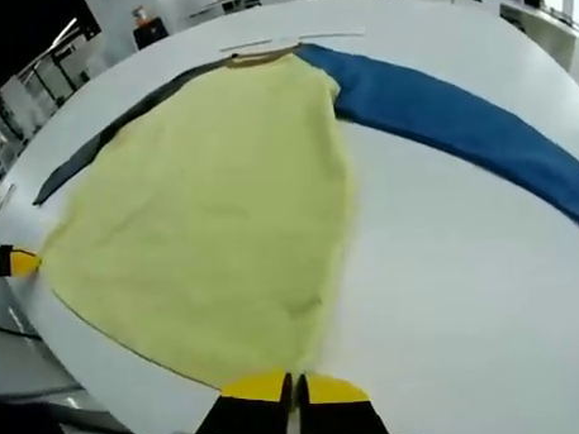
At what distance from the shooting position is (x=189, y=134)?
0.26m

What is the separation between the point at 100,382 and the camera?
13.4cm

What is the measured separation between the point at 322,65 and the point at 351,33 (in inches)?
6.63

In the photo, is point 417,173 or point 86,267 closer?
point 417,173

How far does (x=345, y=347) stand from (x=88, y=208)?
1.007ft

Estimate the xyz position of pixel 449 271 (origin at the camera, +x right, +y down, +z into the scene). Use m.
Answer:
(0.089, 0.028, 0.129)

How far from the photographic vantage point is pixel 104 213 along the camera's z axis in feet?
0.77

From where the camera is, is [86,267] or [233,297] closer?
[233,297]

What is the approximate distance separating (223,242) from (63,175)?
41.6 cm

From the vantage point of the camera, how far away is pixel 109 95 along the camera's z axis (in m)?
0.56

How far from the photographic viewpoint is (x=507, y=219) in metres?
0.14

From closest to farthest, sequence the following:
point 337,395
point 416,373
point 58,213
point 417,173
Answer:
point 337,395 < point 416,373 < point 417,173 < point 58,213

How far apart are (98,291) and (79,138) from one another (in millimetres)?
466

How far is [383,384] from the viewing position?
0.11 meters

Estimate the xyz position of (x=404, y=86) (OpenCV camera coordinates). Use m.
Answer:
(0.112, -0.132, 0.226)

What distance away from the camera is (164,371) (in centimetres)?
13.3

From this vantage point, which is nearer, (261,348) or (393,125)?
(261,348)

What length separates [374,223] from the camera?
0.515 ft

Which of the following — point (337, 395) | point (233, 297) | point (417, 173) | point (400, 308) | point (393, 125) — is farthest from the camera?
point (393, 125)

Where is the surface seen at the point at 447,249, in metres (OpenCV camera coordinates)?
(0.092, 0.017, 0.136)

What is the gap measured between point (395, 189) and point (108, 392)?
24.8 centimetres

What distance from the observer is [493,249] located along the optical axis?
127mm

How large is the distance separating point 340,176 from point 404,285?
0.09 metres
